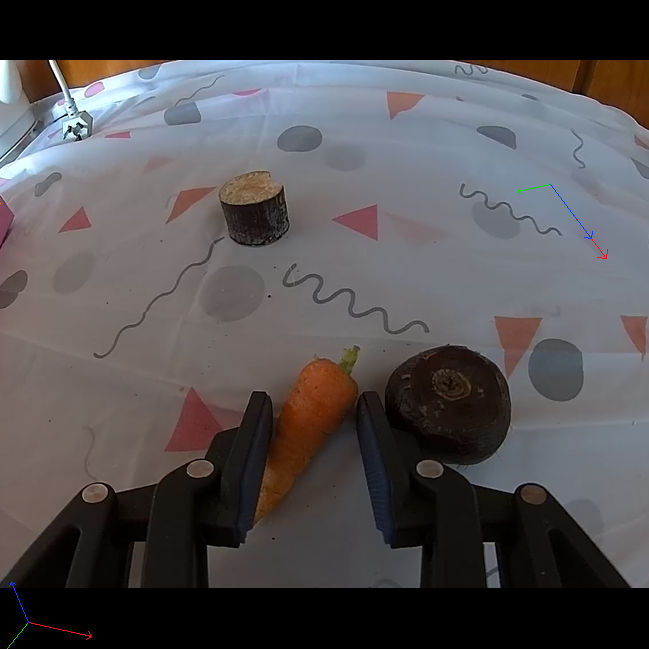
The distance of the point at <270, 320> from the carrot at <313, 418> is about two inches.
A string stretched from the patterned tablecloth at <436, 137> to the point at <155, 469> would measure nine inches.
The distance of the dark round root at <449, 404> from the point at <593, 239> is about six inches.
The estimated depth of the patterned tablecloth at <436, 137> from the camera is eight inches.
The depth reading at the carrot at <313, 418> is four inches.
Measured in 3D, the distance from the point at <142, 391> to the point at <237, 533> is three inches.
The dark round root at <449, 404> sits four inches from the camera.
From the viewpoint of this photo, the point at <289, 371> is five inches away.
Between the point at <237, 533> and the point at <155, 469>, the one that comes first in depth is the point at <237, 533>.
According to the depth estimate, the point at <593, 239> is six inches from the camera.
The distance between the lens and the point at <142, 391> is five inches.
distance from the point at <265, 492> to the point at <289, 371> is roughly two inches
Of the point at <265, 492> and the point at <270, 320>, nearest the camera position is the point at <265, 492>.
